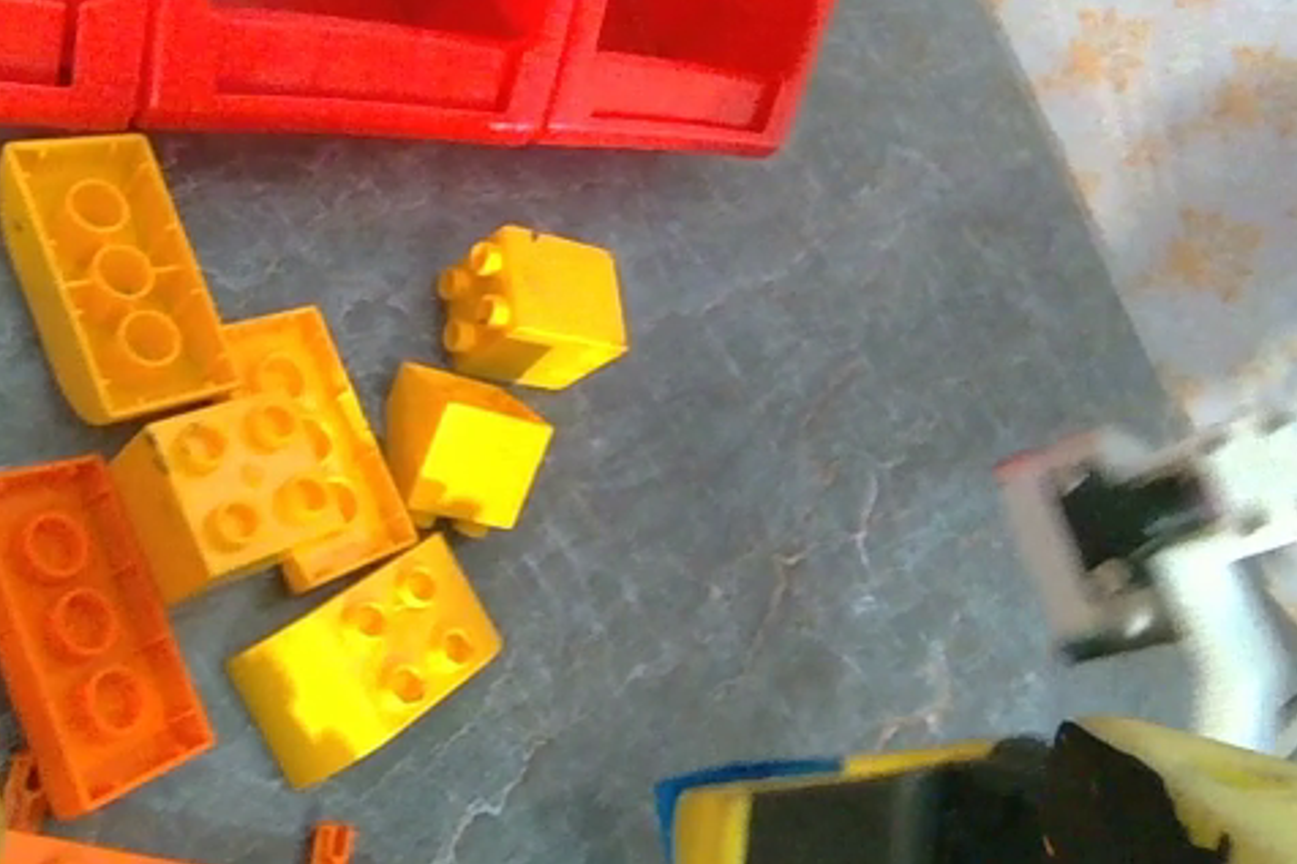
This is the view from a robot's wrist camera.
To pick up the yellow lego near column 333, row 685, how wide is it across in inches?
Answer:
around 1.2 inches
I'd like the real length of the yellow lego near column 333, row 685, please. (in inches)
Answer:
around 2.2 inches
